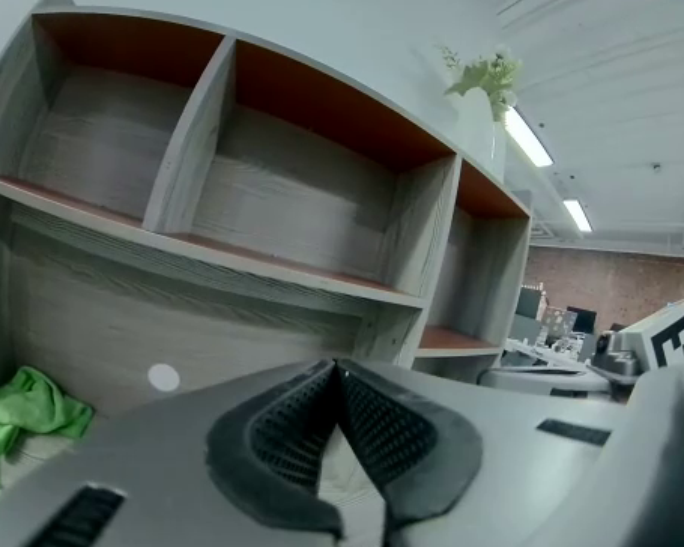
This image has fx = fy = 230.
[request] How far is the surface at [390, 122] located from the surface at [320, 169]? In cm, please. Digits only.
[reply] 12.8
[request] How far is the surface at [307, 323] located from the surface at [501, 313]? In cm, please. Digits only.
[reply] 37.4
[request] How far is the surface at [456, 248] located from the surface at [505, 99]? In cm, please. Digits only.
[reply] 34.2
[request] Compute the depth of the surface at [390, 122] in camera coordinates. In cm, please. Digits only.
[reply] 23.7
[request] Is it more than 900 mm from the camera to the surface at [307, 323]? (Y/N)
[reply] N.
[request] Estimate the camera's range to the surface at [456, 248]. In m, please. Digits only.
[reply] 0.467
